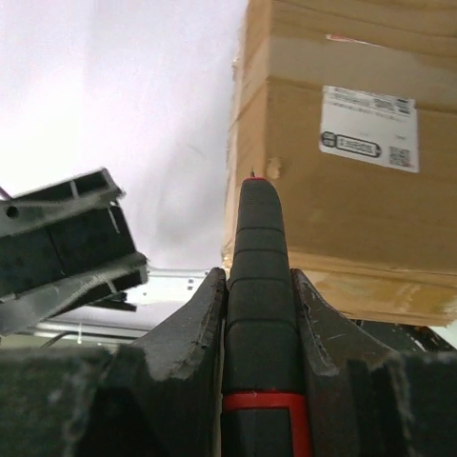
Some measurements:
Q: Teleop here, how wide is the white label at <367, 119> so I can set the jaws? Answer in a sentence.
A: It measures about 7.3 cm.
